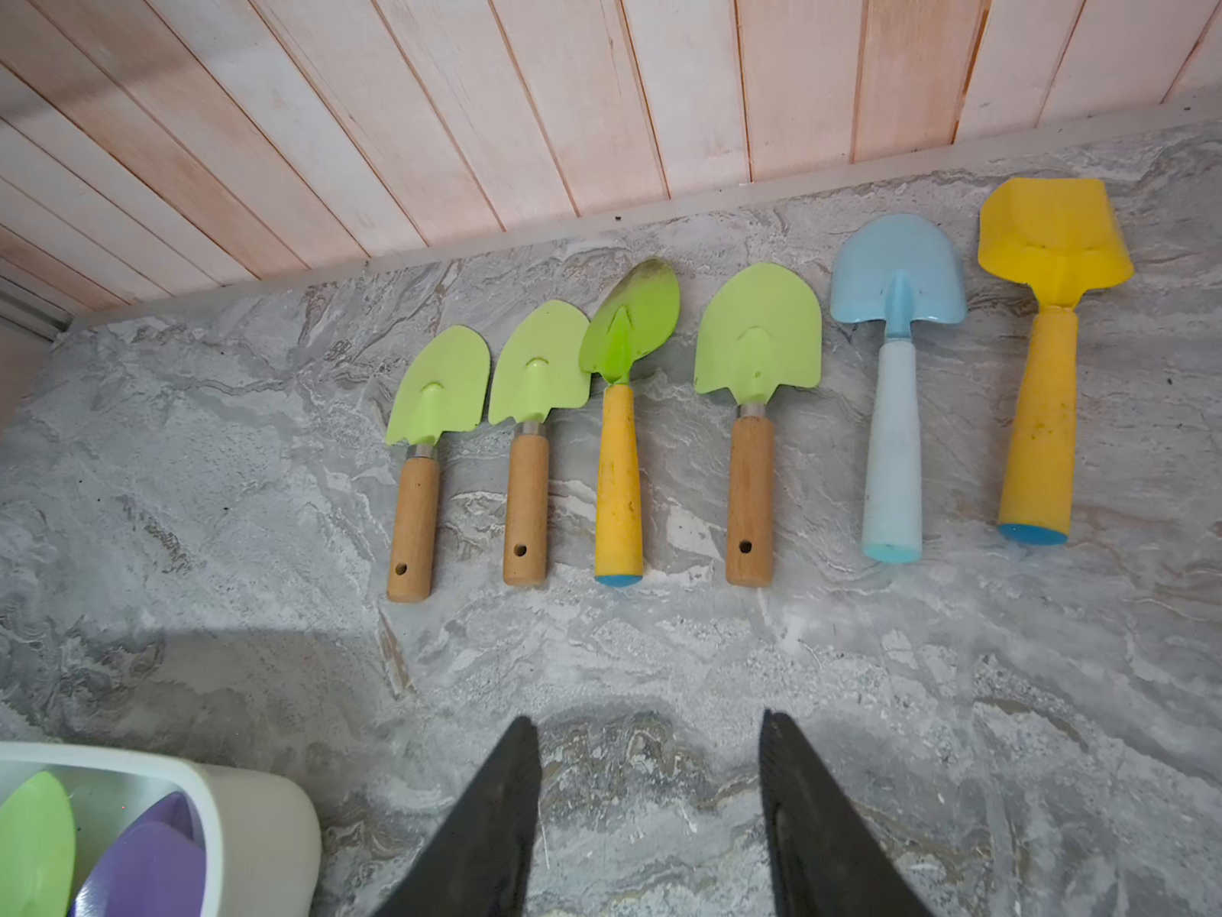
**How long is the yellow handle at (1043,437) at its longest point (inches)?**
4.2

